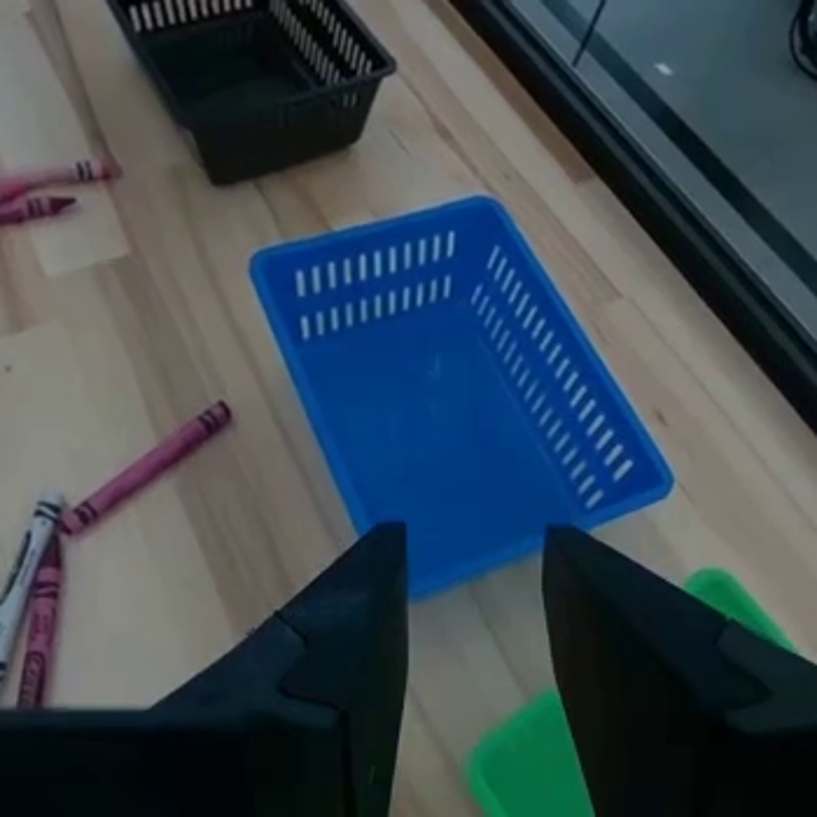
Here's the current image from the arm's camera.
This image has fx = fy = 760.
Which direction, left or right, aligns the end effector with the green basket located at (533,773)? right
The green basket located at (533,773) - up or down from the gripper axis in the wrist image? down
